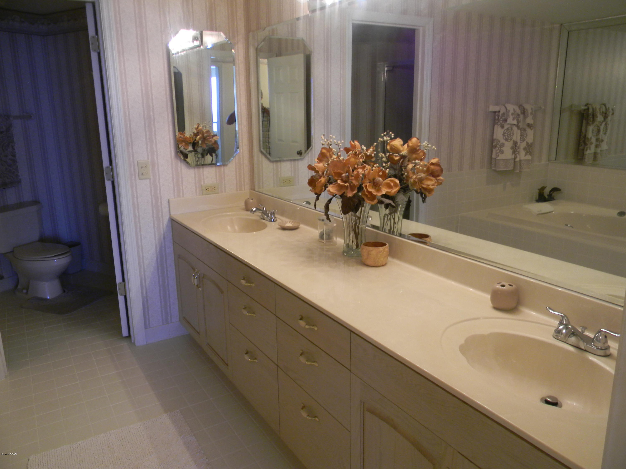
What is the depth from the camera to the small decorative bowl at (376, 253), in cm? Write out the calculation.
Edge pixels: (360, 253), (388, 253)
Real size across the view ~ 11.9 cm
Size in the image = 388 - 360 = 28 px
Focal length ~ 510 px
Depth = focal length * real size / size in the image = 510 * 11.9 / 28 = 216.8 cm
